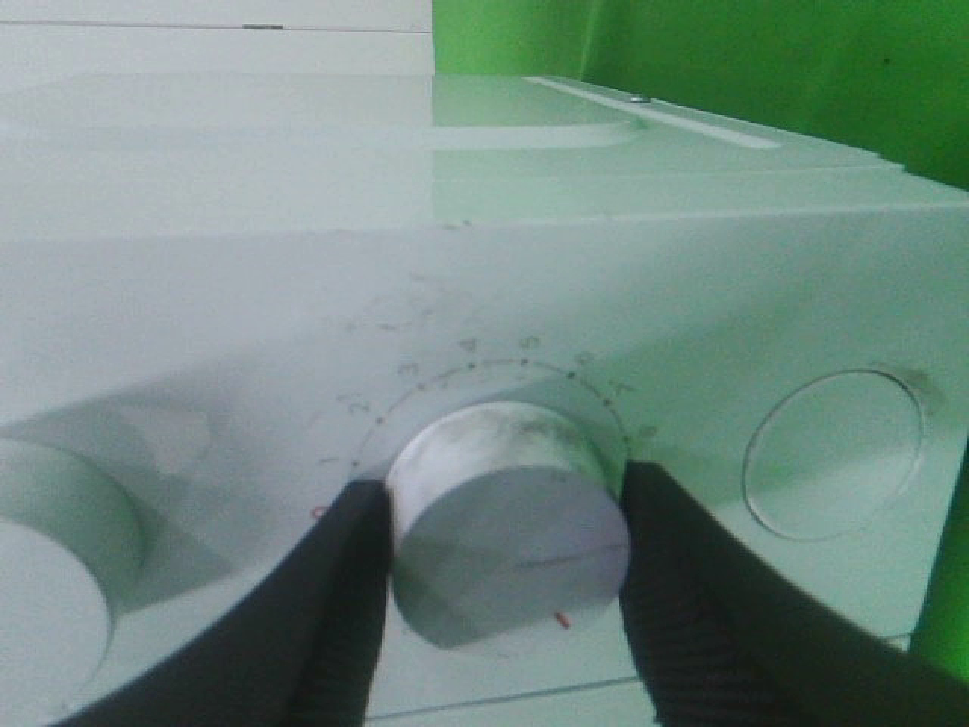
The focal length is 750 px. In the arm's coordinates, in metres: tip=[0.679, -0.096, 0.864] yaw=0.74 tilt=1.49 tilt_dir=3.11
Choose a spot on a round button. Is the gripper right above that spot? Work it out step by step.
Round button: pixel (833, 455)
Where the gripper would land: (487, 532)
Offset right in the image ≈ 0.001 m
Offset up in the image ≈ 0.014 m
Image right, in the arm's axes = (cos(yaw), sin(yaw)) = (cos(0.74), sin(0.74)) = (0.738, 0.674)
Image up, in the arm's axes = (-sin(yaw), cos(yaw)) = (-0.674, 0.738)
Move = offset right · image right + offset up · image up = 0.001 · (0.738, 0.674) + 0.014 · (-0.674, 0.738) = (-0.009, 0.011) m
Goal = tip + move = (0.679, -0.096) + (-0.009, 0.011) = (0.670, -0.085) m
Length of the move = √((-0.009)² + 0.011²) = 0.014 m
Lined up (within 0.02 m)? 0.014 < 0.02, so yes
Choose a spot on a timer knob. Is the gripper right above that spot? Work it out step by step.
Timer knob: pixel (506, 521)
Where the gripper would land: (487, 532)
Offset right in the image ≈ 0.016 m
Offset up in the image ≈ -0.001 m
Image right, in the arm's axes = (cos(yaw), sin(yaw)) = (cos(0.74), sin(0.74)) = (0.738, 0.674)
Image up, in the arm's axes = (-sin(yaw), cos(yaw)) = (-0.674, 0.738)
Move = offset right · image right + offset up · image up = 0.016 · (0.738, 0.674) + (-0.001) · (-0.674, 0.738) = (0.012, 0.010) m
Goal = tip + move = (0.679, -0.096) + (0.012, 0.010) = (0.691, -0.086) m
Length of the move = √(0.012² + 0.010²) = 0.016 m
Lined up (within 0.02 m)? 0.016 < 0.02, so yes
